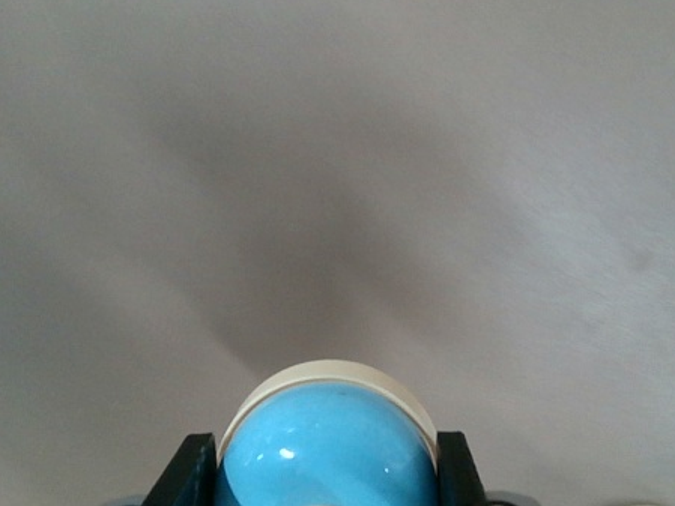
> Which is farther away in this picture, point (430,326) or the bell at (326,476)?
point (430,326)
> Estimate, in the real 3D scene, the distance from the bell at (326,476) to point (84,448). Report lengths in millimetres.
about 210 millimetres
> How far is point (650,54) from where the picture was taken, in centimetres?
about 22.6 centimetres
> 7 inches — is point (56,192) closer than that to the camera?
no
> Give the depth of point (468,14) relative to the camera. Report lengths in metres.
about 0.237 metres
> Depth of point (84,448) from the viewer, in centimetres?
about 29.5 centimetres
